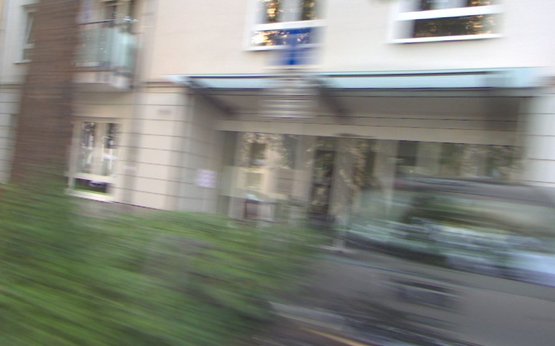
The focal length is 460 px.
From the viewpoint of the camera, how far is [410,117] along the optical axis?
9570 millimetres

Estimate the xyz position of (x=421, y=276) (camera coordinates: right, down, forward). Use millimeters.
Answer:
(753, 531, 2566)

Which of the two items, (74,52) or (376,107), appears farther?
(376,107)

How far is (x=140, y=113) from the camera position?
34.9ft

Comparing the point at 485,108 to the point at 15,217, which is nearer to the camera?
the point at 15,217

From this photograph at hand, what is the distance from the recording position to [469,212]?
131 inches

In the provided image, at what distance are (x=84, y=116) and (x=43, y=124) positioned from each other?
0.34m

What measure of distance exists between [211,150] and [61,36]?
7.73m

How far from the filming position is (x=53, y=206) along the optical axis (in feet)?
11.0

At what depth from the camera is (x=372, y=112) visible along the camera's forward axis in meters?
9.79

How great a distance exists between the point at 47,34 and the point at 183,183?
6941mm

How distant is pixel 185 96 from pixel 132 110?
60.9 inches

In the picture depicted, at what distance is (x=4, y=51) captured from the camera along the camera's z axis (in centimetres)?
1303

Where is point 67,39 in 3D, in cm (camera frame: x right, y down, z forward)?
(-162, -99, 344)

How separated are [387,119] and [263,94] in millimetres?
2551

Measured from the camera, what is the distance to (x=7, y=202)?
333cm

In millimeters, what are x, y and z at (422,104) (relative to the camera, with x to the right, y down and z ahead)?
(2503, -1157, 8664)

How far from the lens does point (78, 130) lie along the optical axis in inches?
139

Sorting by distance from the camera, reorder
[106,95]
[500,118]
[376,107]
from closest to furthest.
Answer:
[500,118] < [376,107] < [106,95]

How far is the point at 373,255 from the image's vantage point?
9.83 feet

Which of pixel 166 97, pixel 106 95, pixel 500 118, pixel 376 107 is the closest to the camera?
pixel 500 118

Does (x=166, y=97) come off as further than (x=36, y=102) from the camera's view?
Yes

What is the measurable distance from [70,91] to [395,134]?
24.1ft
